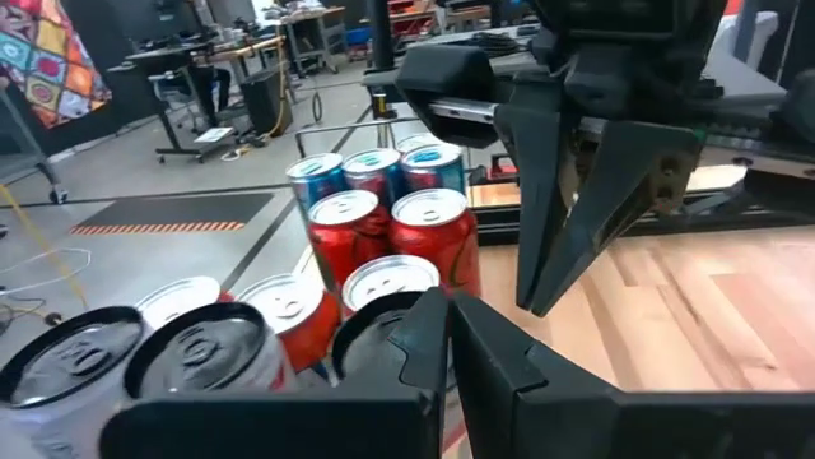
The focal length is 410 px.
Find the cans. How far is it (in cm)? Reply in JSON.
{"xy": [381, 223], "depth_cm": 31.4}
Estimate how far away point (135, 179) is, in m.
3.682
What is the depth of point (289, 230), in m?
2.504
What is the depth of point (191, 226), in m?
2.726
